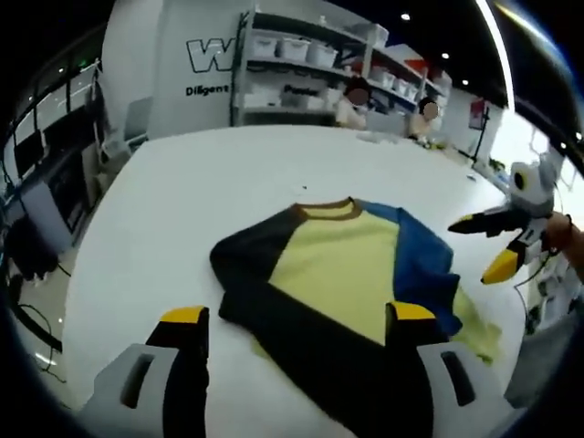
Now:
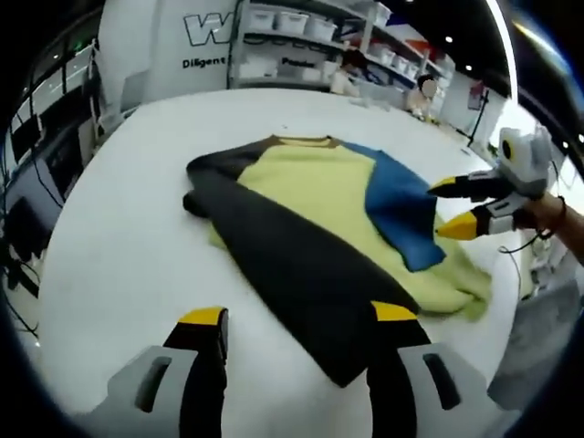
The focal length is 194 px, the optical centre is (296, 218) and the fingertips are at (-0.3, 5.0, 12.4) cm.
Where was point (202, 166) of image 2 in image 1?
[228, 255]
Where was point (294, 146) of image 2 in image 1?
[320, 221]
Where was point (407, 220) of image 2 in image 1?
[431, 299]
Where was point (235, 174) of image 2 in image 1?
[266, 270]
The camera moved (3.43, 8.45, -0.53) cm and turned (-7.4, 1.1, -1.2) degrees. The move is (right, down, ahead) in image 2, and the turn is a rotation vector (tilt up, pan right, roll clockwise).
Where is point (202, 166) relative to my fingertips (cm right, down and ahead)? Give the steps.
In image 1: (228, 255)
Lens distortion: too large to triangulate
Estimated depth ≈ 22.5 cm
Right of the camera ≈ -12.3 cm
Down from the camera ≈ -6.8 cm
Offset = (right, down, depth) − fingertips = (-12.3, -6.8, 22.5) − (-0.3, 5.0, 12.4) = (-12.0, -11.8, 10.1) cm
Would closing now pinch that exact spot? no
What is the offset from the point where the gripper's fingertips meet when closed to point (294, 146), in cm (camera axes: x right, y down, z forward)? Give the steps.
In image 1: (320, 221)
Lens distortion: too large to triangulate
Estimated depth ≈ 30.6 cm
Right of the camera ≈ -0.3 cm
Down from the camera ≈ -11.9 cm
Offset = (right, down, depth) − fingertips = (-0.3, -11.9, 30.6) − (-0.3, 5.0, 12.4) = (0.0, -16.9, 18.2) cm
Would closing now pinch that exact spot? no
